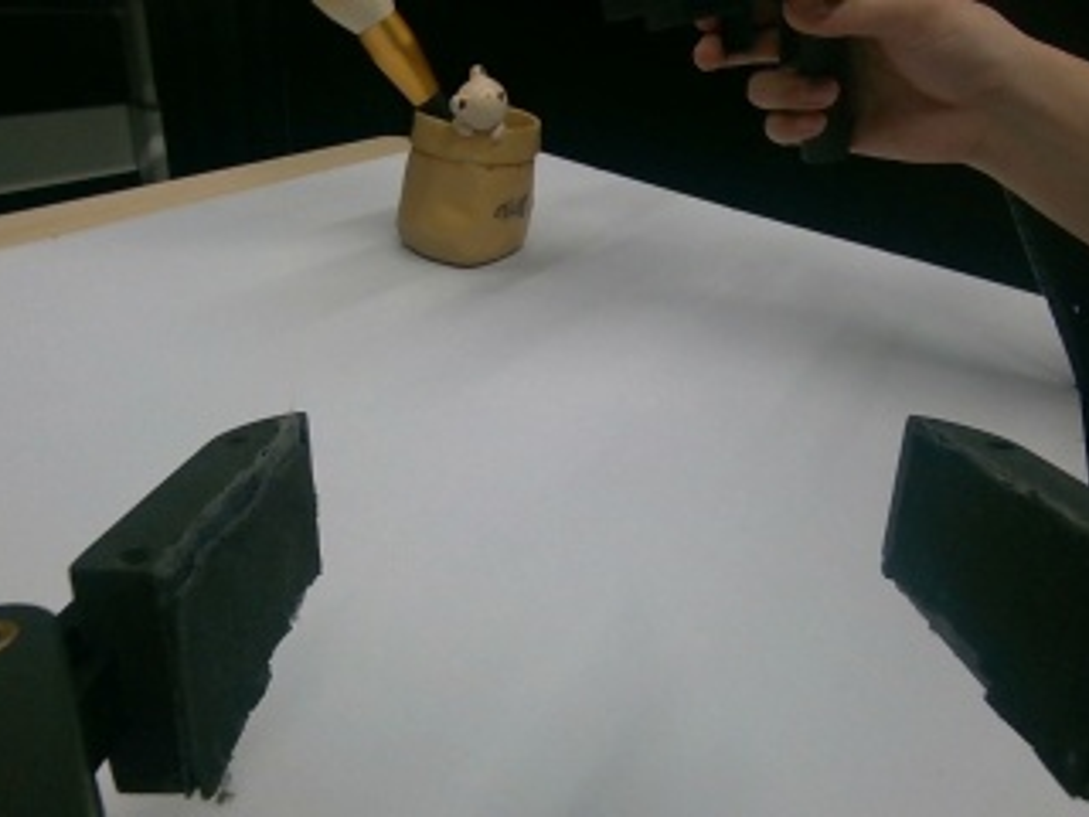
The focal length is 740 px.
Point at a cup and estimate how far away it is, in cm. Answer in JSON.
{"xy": [464, 209], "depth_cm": 41.2}
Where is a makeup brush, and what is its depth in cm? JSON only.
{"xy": [399, 59], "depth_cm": 38.6}
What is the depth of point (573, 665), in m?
0.212
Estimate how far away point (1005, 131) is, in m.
0.349
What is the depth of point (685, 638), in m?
0.227
